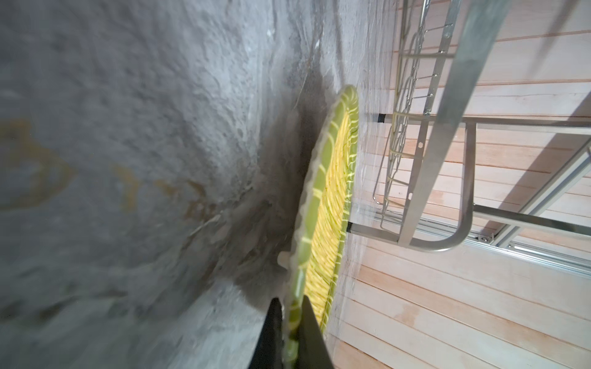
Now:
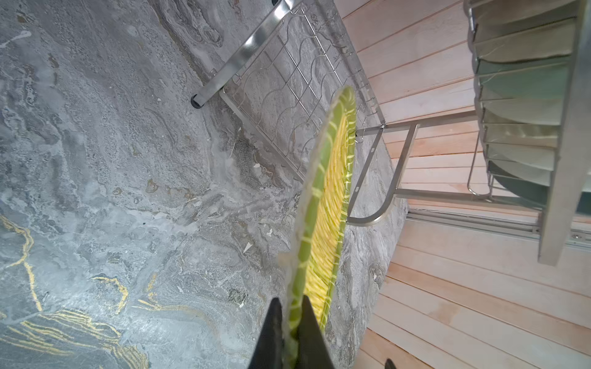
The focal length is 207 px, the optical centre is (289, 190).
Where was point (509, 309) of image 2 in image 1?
[460, 308]
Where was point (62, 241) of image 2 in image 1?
out of view
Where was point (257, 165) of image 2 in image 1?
hidden
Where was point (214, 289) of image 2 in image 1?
out of view
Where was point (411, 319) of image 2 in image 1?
[377, 323]
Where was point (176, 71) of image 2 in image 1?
out of view
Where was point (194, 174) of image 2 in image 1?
[227, 137]
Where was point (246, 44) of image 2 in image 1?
out of view
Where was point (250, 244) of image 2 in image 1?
hidden
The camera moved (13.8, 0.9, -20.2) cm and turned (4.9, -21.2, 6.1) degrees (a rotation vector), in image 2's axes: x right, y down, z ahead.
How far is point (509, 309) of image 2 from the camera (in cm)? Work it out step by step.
Same point in image 1: (460, 308)
Lens distortion: small, but non-square pixels can throw off triangulation
Estimated depth: about 56.4 cm
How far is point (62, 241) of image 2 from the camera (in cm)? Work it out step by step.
Same point in image 1: out of view, so can't triangulate
Estimated depth: about 21.3 cm
